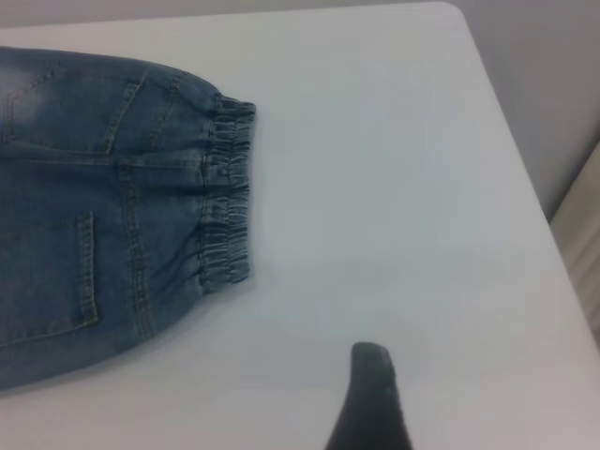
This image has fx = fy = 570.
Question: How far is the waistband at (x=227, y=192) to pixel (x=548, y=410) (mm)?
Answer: around 318 mm

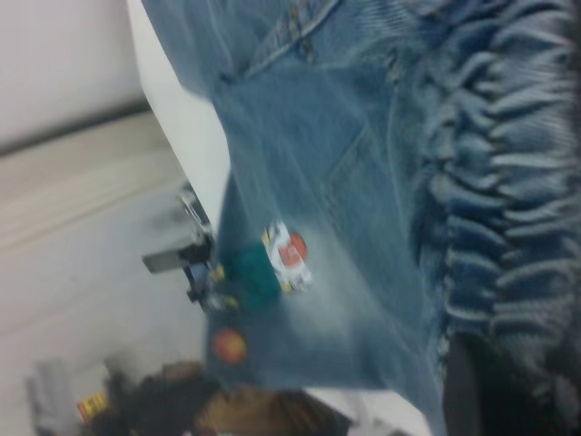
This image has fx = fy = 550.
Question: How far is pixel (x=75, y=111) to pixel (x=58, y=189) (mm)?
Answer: around 149 mm

